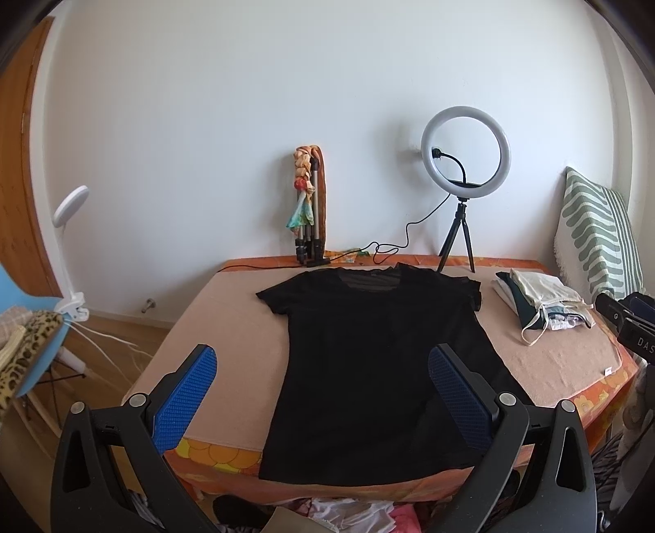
I'd like the distance from the camera to the table seen at (229, 320).
A: 0.875 m
B: 0.304 m
C: 0.516 m
Answer:
C: 0.516 m
Seen from the camera, which is farther off, the spot at pixel (152, 203) or the black T-shirt seen at (368, 361)?
A: the black T-shirt seen at (368, 361)
B: the spot at pixel (152, 203)
Answer:
B: the spot at pixel (152, 203)
which of the spot at pixel (413, 92) and the spot at pixel (473, 209) does the camera see from farther away
A: the spot at pixel (413, 92)
B: the spot at pixel (473, 209)
Answer:
B: the spot at pixel (473, 209)
need distance the black T-shirt seen at (368, 361) to the table seen at (229, 320)
A: 0.089 m
B: 0.165 m
C: 0.306 m
Answer:
C: 0.306 m
The spot at pixel (294, 240) and the spot at pixel (297, 351): which is further from the camera?
A: the spot at pixel (297, 351)
B: the spot at pixel (294, 240)
Answer:
B: the spot at pixel (294, 240)
What is the distance between the camera and the spot at pixel (274, 86)?
A: 1.073 m
B: 0.545 m
C: 2.110 m
Answer:
B: 0.545 m
Compute the depth of the spot at pixel (253, 477) in camera coordinates.
A: 0.227 m
B: 0.582 m
C: 0.364 m
Answer:
A: 0.227 m
